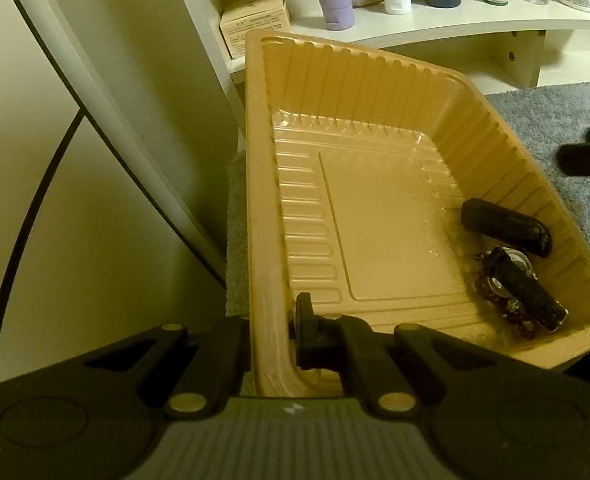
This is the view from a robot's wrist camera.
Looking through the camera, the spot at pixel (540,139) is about 278 millimeters away.
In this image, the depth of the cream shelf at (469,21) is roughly 257 millimeters.
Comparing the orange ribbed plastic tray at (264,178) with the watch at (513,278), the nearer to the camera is the orange ribbed plastic tray.
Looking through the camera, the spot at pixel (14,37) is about 209 millimeters away.
